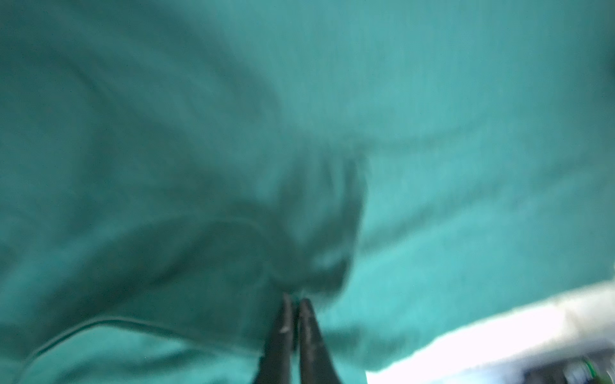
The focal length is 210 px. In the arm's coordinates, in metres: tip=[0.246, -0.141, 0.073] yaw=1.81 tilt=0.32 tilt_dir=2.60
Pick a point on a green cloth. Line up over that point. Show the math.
Green cloth: pixel (366, 156)
Where the gripper would land: (275, 244)
Offset right in the image: about 0.061 m
Offset up in the image: about 0.056 m
Image right, in the arm's axes = (cos(yaw), sin(yaw)) = (cos(1.81), sin(1.81)) = (-0.237, 0.972)
Image up, in the arm's axes = (-sin(yaw), cos(yaw)) = (-0.972, -0.237)
Move = offset right * image right + offset up * image up = 0.061 * (-0.237, 0.972) + 0.056 * (-0.972, -0.237) = (-0.069, 0.046) m
Target = tip + move = (0.246, -0.141) + (-0.069, 0.046) = (0.177, -0.095) m
Distance to move = sqrt((-0.069)^2 + 0.046^2) = 0.083 m
Lined up before the move (within 0.02 m)? 0.083 >= 0.02, so no
